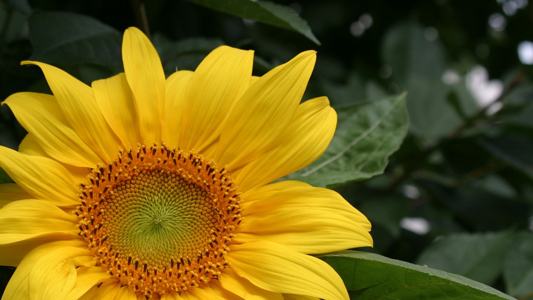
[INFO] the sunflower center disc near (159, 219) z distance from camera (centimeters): 40
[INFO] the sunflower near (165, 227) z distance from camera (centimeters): 40
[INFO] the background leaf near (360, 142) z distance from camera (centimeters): 44
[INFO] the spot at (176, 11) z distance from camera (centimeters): 61
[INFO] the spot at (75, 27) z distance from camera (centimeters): 44
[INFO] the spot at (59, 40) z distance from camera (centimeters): 43
